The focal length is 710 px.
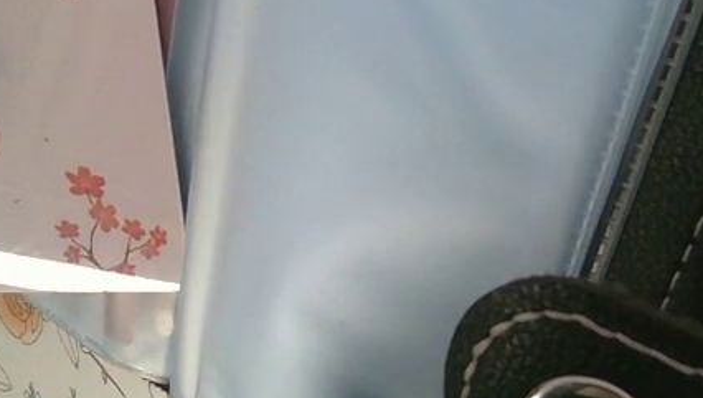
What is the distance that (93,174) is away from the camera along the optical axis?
0.373 ft

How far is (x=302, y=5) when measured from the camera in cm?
9.0

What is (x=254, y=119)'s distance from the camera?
0.10 metres

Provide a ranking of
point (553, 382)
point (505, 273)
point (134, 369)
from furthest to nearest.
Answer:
point (134, 369), point (505, 273), point (553, 382)

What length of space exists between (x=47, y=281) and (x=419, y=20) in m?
0.08

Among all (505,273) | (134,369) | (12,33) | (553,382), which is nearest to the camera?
(553,382)

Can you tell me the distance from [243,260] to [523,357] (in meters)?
0.06

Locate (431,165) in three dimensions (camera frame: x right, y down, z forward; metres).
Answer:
(0.009, -0.004, 0.084)

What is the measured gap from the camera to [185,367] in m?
0.12

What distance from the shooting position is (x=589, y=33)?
0.232 feet

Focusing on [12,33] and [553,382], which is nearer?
[553,382]

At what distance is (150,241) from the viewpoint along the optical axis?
4.55 inches

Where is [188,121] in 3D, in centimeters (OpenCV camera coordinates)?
(-2.5, -1.2, 10.8)

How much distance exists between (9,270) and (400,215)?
0.243 ft

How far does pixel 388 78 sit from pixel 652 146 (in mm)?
31

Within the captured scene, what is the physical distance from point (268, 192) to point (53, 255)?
0.149 feet

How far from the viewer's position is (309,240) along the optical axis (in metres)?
0.10

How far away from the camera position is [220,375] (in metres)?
0.11

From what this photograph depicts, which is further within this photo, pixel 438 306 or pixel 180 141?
pixel 180 141

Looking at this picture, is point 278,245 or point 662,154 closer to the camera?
point 662,154

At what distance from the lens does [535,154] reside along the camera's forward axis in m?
0.08

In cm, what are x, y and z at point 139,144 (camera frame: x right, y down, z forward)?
(-3.3, -0.8, 11.1)

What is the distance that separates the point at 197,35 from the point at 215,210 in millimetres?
26
